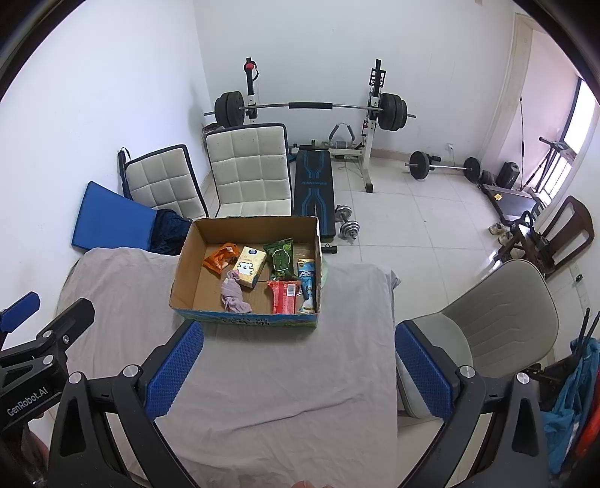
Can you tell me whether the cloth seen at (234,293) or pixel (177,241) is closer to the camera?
The cloth seen at (234,293).

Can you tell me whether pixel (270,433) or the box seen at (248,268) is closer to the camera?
Pixel (270,433).

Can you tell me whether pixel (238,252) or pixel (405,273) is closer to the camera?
Pixel (238,252).

